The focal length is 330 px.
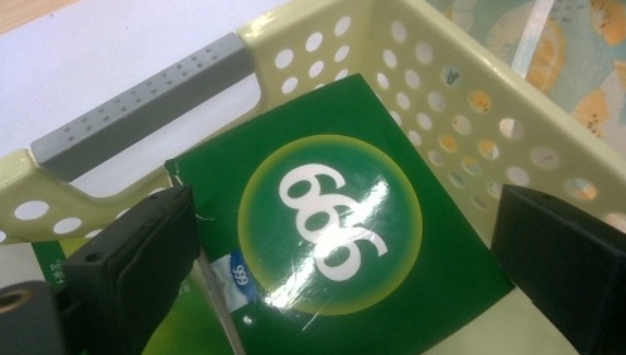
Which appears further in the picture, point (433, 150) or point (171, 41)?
point (171, 41)

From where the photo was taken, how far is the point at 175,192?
83 mm

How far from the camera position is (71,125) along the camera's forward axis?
106 millimetres

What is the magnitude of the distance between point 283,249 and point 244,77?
7.1 centimetres

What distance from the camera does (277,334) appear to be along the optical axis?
0.287ft

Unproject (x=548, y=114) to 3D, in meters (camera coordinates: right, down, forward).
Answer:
(0.077, -0.021, 0.105)

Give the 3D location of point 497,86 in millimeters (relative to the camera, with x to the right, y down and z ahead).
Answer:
(65, -32, 114)

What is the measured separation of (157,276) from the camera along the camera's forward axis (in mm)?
69

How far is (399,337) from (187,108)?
10.4 centimetres

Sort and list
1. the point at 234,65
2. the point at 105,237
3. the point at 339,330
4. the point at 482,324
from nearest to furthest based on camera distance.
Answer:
1. the point at 105,237
2. the point at 339,330
3. the point at 234,65
4. the point at 482,324

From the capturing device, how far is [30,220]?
11.4 cm

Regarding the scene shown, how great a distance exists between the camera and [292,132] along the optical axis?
0.107 meters

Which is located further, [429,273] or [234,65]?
[234,65]

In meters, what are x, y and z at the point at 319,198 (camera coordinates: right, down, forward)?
(0.002, 0.006, 0.099)

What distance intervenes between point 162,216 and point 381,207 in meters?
0.059

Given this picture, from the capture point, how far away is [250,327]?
89mm

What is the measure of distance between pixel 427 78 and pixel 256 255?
0.335 feet

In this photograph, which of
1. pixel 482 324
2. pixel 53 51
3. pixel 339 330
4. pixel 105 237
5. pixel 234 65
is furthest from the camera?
pixel 53 51

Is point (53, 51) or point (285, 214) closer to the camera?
point (285, 214)

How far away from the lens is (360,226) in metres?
0.095

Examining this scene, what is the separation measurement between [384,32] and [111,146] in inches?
4.66

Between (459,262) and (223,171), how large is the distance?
0.075 meters

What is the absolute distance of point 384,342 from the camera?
0.279 feet
